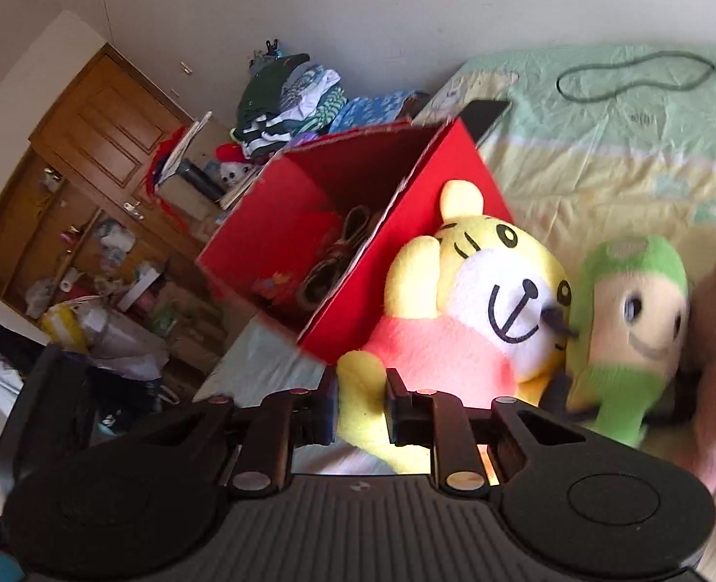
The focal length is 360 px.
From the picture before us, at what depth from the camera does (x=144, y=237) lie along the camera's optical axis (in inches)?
93.28

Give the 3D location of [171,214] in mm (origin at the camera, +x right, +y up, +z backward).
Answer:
(-774, 315, -1353)

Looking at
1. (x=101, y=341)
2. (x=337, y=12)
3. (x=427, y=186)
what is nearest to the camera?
(x=427, y=186)

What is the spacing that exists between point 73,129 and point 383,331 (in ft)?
9.425

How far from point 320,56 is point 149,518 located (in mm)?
1074

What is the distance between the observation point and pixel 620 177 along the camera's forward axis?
0.261 meters

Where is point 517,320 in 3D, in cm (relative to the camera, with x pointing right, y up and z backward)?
(8.5, -1.6, -18.3)

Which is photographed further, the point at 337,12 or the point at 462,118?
the point at 337,12

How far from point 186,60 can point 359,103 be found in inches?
46.96

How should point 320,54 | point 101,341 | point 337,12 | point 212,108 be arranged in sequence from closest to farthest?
point 337,12 < point 320,54 < point 101,341 < point 212,108

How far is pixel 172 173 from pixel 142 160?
59.18 inches

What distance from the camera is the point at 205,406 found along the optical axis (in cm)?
8.4

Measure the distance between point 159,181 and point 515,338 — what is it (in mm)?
1372

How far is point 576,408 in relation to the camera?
151mm

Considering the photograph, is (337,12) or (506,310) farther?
(337,12)

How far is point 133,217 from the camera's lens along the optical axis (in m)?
2.295

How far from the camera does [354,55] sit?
0.785 m

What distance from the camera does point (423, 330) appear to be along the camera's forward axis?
17.8cm

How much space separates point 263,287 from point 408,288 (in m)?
0.308

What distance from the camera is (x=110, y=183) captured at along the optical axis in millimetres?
2132

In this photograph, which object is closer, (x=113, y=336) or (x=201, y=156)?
(x=201, y=156)

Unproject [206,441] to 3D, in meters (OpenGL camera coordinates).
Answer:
(-0.032, -0.032, -0.068)

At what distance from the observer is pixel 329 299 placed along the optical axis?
8.13 inches
